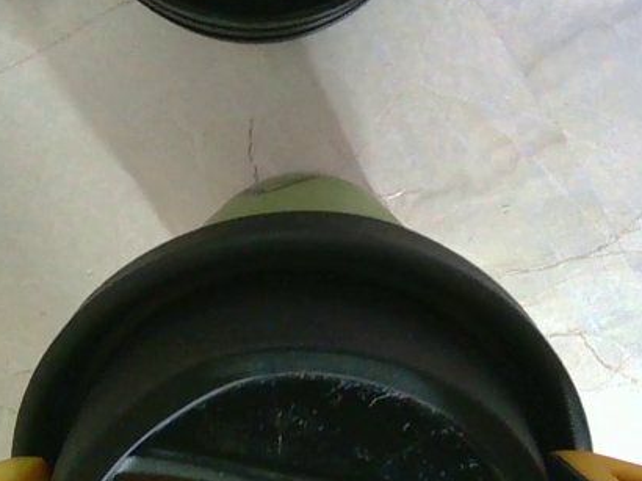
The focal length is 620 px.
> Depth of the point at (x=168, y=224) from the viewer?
Approximately 19.5 cm
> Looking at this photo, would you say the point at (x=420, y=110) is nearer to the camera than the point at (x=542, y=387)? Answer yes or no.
No
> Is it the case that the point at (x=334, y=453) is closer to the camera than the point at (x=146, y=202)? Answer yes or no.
Yes
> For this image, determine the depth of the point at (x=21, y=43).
Approximately 17.9 cm
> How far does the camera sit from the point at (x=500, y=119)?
Approximately 18.7 cm
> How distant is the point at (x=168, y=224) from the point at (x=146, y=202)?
Approximately 1.0 cm
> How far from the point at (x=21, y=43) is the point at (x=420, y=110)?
Approximately 12.1 cm
